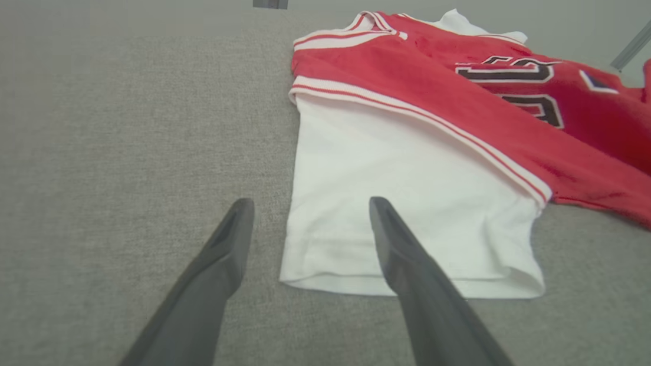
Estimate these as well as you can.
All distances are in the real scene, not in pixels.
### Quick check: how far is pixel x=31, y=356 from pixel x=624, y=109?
Estimated: 30.0cm.

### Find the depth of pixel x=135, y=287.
Somewhere near 10.0cm.

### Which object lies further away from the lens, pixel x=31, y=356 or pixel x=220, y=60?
I'd go with pixel x=220, y=60.

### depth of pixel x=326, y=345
Roughly 10.4cm.

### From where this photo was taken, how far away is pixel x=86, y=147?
Pixel x=86, y=147 sits about 12.9cm away.

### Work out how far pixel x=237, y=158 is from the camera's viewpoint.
It's 14.2cm away.

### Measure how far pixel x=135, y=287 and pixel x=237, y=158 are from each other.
Roughly 6.9cm.

